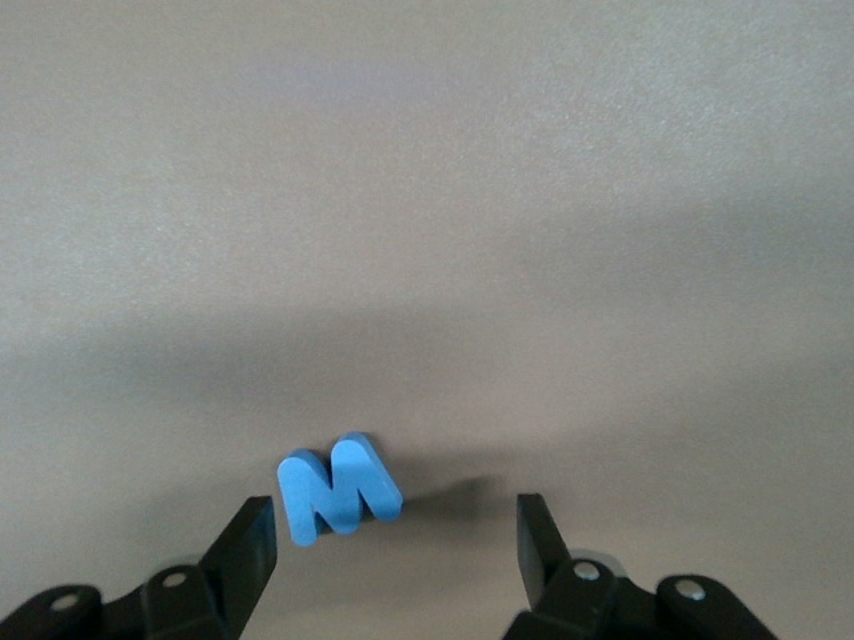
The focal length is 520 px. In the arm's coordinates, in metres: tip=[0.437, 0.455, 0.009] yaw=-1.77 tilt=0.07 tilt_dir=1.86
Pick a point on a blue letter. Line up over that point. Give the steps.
Blue letter: pixel (312, 496)
Where the gripper would land: (398, 502)
Gap right in the picture ≈ -0.028 m
Gap up in the picture ≈ 0.002 m
Picture right, in the arm's axes = (cos(yaw), sin(yaw)) = (cos(-1.77), sin(-1.77)) = (-0.198, -0.980)
Picture up, in the arm's axes = (-sin(yaw), cos(yaw)) = (0.980, -0.198)
Move = gap right × picture right + gap up × picture up = -0.028 × (-0.198, -0.980) + 0.002 × (0.980, -0.198) = (0.008, 0.027) m
Target = tip + move = (0.437, 0.455) + (0.008, 0.027) = (0.445, 0.482) m
Length of the move = √(0.008² + 0.027²) = 0.028 m
Lined up already (within 0.02 m)? 0.028 ≥ 0.02, so no
